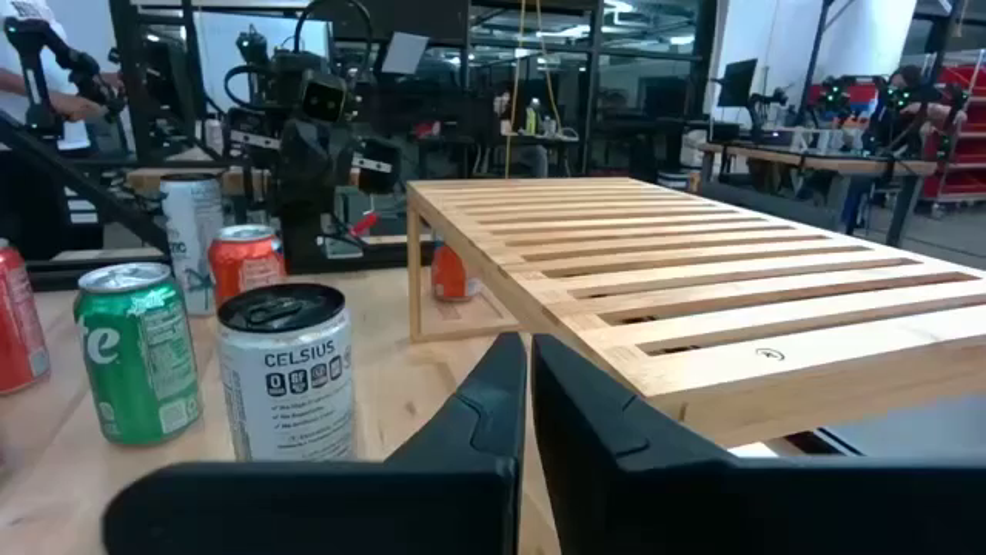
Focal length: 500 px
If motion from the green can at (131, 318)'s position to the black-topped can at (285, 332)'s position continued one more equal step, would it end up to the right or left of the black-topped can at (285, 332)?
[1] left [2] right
2
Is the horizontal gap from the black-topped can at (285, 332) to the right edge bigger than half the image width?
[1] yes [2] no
1
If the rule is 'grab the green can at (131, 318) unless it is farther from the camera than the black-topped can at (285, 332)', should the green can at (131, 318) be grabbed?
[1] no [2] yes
1
